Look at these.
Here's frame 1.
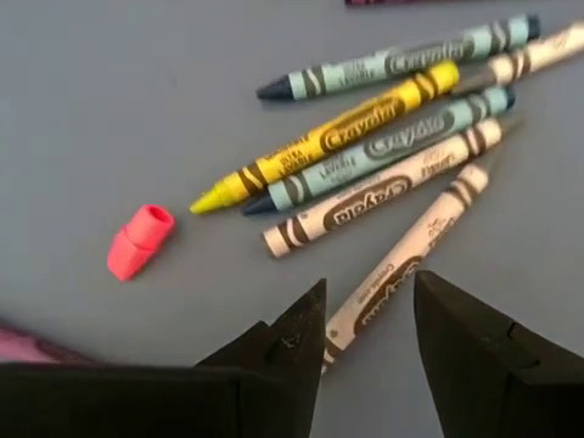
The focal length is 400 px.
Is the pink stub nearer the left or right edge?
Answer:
Left
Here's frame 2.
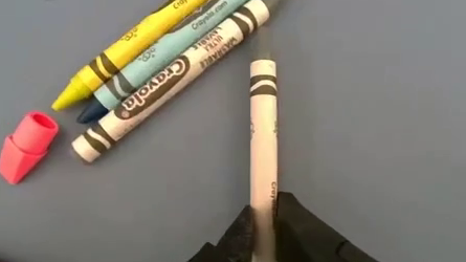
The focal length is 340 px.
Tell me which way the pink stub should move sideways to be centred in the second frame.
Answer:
Right
